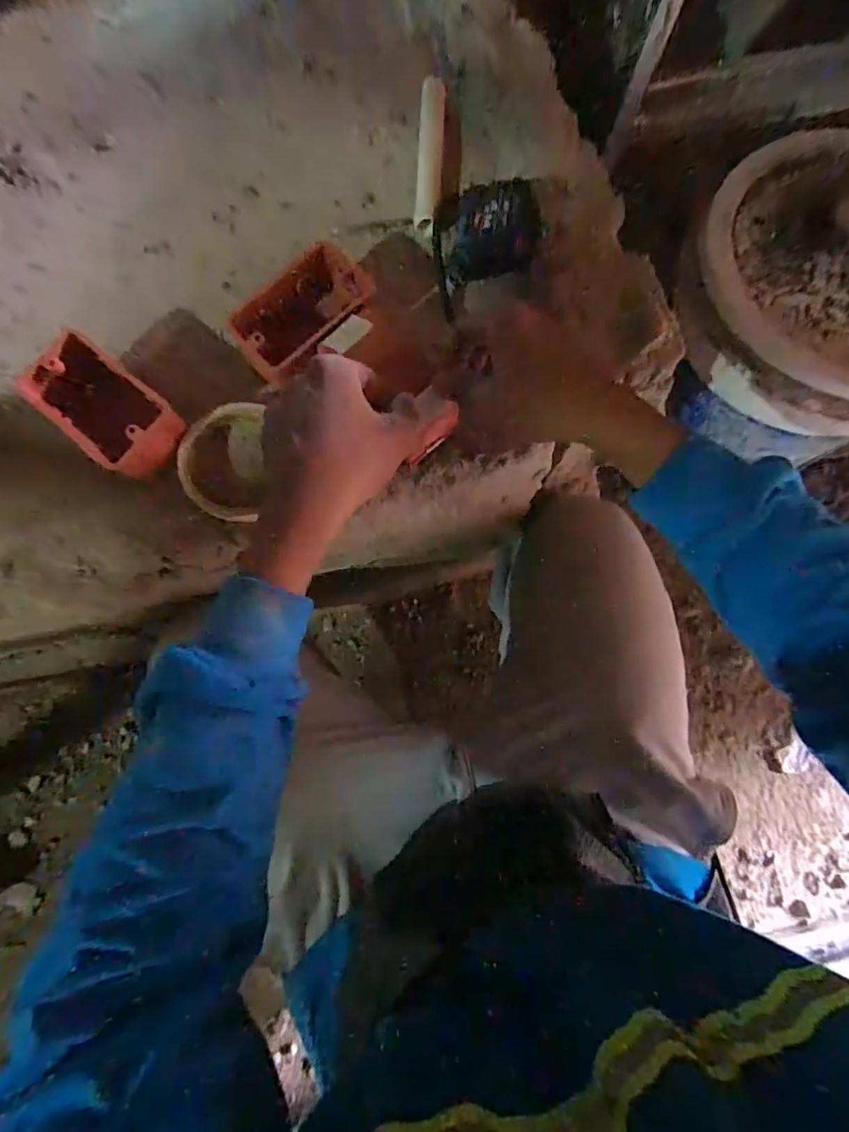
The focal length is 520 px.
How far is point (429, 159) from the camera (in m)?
0.422
